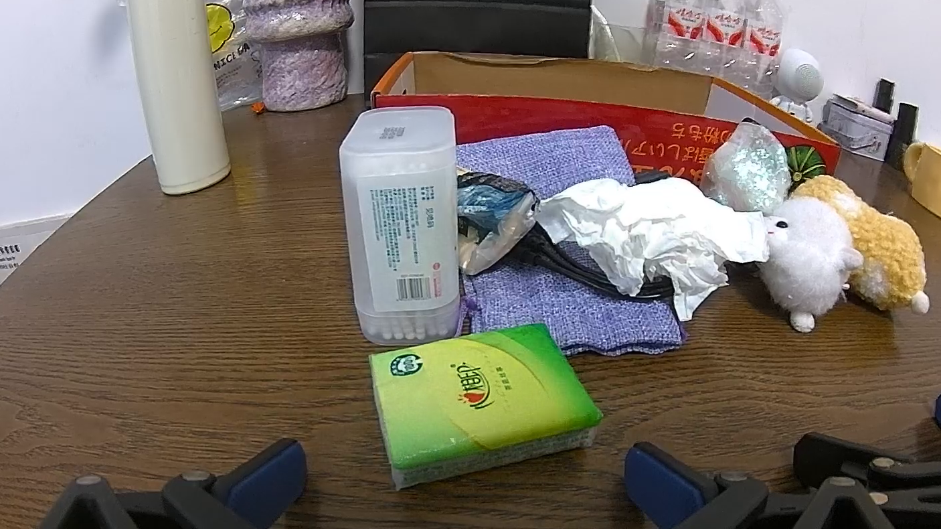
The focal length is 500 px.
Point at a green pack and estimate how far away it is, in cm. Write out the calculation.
Location: (460, 406)
Edges: (380, 423), (577, 377)
Size in pixels = sqrt((577 - 380)^2 + (423 - 377)^2) = 202 px
Physical size: about 6.2 cm
Depth = focal length * physical size / size in pixels = 500 * 6.2 / 202 = 15.3 cm
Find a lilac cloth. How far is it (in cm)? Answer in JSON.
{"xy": [512, 294], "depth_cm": 21.3}
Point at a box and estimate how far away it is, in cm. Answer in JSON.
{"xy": [668, 118], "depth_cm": 25.6}
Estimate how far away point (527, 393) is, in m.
0.15
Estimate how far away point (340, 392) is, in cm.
18.0
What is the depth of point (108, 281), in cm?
24.3
